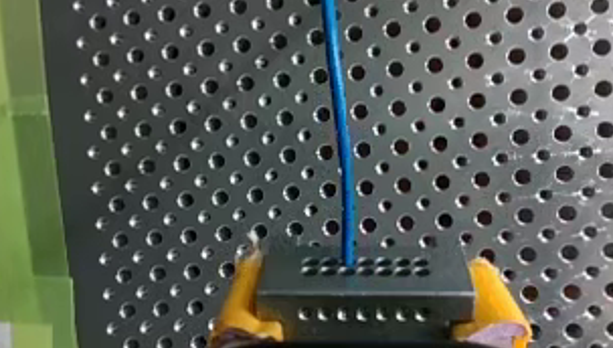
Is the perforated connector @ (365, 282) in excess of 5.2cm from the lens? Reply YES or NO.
YES.

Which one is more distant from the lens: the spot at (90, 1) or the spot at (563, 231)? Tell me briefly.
The spot at (90, 1), I'd say.

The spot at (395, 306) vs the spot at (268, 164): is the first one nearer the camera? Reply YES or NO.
YES.

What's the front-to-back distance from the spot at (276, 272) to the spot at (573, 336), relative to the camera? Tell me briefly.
Around 18.5cm deeper.

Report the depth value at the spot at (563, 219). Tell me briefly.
30.0cm.

